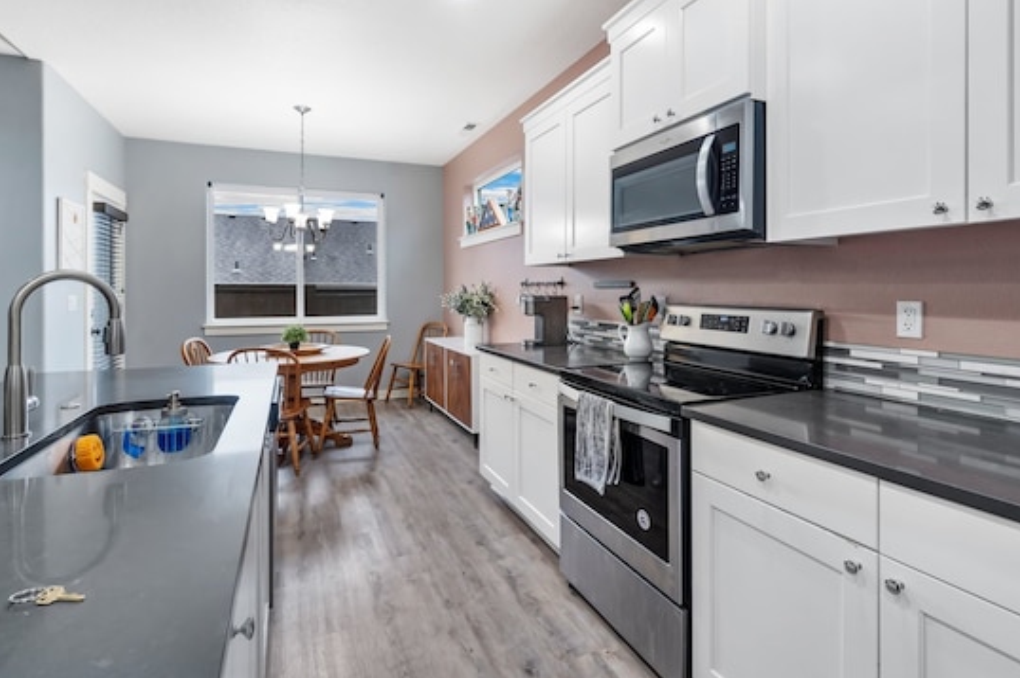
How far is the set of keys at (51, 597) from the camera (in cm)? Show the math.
Edge pixels: (7, 600), (84, 593)
Real size: about 8.7 cm
Apparent size = sqrt((84 - 7)^2 + (600 - 593)^2) = 77 px
Focal length: about 540 px
Depth = focal length * real size / apparent size = 540 * 8.7 / 77 = 61.0 cm
